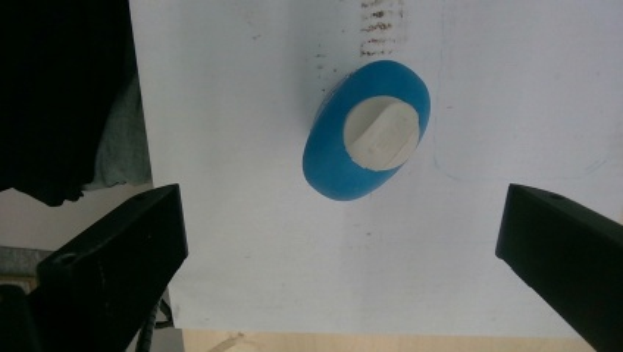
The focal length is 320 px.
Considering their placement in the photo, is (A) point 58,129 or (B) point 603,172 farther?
(A) point 58,129

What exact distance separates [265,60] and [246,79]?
1.05 inches

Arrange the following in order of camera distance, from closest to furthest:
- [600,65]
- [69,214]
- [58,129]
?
[600,65], [58,129], [69,214]

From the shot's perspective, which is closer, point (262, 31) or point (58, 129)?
point (262, 31)

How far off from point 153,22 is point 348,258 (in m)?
0.32

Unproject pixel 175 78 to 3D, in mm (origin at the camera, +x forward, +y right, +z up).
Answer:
(320, -136, 98)

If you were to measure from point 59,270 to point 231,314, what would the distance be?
14.60 inches

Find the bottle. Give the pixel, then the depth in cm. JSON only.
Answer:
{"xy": [335, 166], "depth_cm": 16.4}

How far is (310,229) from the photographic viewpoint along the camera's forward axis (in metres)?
0.35

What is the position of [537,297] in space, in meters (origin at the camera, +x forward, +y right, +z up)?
(0.364, 0.259, -0.140)

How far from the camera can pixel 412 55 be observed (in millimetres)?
306

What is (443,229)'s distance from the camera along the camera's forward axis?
349 millimetres

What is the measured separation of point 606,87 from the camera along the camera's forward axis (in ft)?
1.00

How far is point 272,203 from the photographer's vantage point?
34.9 centimetres

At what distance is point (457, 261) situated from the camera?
35.8cm

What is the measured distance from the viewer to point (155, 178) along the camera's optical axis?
34.8 cm

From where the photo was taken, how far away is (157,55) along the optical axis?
315mm

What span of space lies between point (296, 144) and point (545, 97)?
25.0 centimetres
